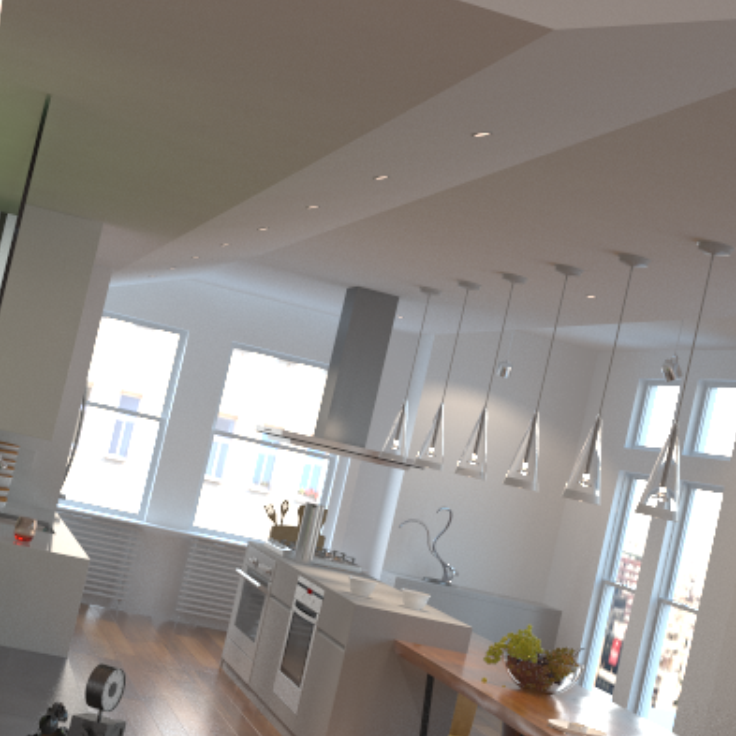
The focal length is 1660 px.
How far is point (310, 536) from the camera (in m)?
9.710
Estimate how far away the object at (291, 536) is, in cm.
1067.0
